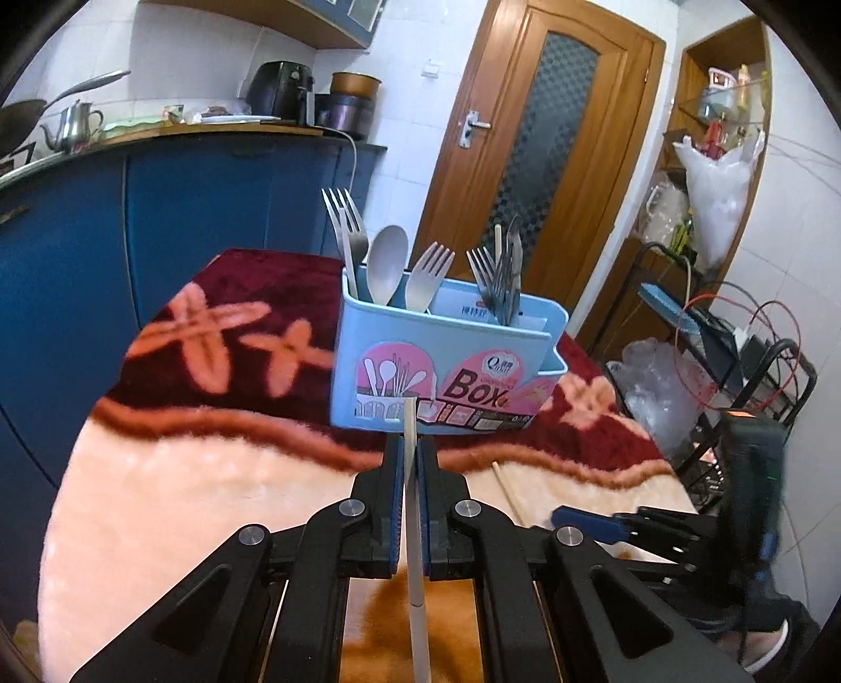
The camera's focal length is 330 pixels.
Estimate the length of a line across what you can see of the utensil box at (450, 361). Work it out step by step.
Actual span ≈ 12.3 cm
Edge pixels: (443, 434), (458, 280)
Span in the image = √((458 - 443)² + (434 - 280)²) = 155 px
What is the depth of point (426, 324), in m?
0.193
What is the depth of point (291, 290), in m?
0.374
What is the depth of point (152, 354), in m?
0.226
